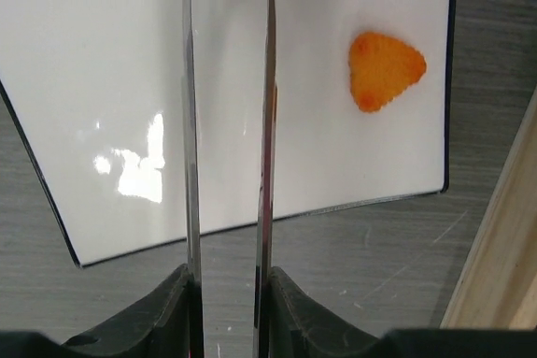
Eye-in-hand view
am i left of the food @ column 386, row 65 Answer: yes
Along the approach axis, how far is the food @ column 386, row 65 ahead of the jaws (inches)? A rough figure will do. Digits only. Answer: 3
